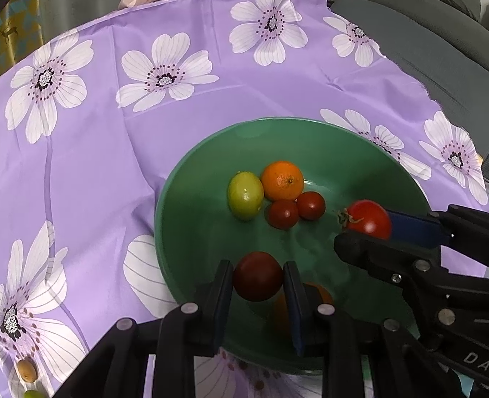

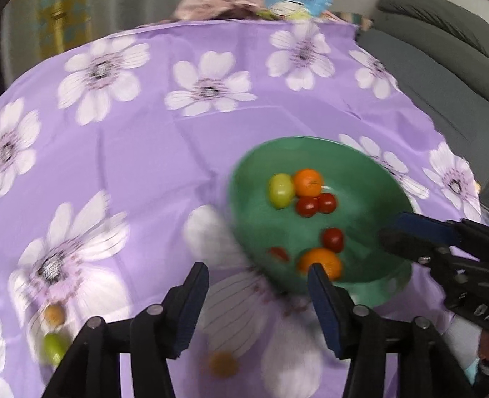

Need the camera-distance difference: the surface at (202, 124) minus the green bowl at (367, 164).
From the viewpoint, the surface at (202, 124) is farther than the green bowl at (367, 164) by approximately 161 millimeters.
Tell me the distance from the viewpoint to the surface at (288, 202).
The photo places the surface at (288, 202) at a depth of 277 millimeters.
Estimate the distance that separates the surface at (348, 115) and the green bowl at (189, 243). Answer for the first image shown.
distance from the surface at (348, 115) to the green bowl at (189, 243) is roughly 396 millimeters
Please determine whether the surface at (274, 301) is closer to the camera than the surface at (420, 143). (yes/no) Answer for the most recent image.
yes
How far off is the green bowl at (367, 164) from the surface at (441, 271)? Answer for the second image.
The 3D distance between the surface at (441, 271) and the green bowl at (367, 164) comes to 204 millimeters.
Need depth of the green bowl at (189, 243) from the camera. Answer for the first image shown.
The distance between the lens and the green bowl at (189, 243) is 160 millimeters.
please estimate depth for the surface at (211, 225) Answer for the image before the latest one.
The depth of the surface at (211, 225) is 199 millimeters.
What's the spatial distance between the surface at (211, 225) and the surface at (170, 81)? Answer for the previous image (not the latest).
The direct distance between the surface at (211, 225) and the surface at (170, 81) works out to 408 millimeters.
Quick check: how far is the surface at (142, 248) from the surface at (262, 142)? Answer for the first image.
The segment joining the surface at (142, 248) and the surface at (262, 142) has a length of 143 millimeters.
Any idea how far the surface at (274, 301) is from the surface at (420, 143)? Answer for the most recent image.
The surface at (274, 301) and the surface at (420, 143) are 606 millimeters apart.
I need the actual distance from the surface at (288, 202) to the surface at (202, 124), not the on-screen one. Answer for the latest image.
The real-world distance between the surface at (288, 202) and the surface at (202, 124) is approximately 250 millimeters.
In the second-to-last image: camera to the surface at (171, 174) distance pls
Seen from the camera, the surface at (171, 174) lies at a depth of 150 millimeters.
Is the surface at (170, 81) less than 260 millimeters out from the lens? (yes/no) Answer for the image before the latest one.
no
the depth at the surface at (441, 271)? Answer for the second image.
The depth of the surface at (441, 271) is 77 millimeters.
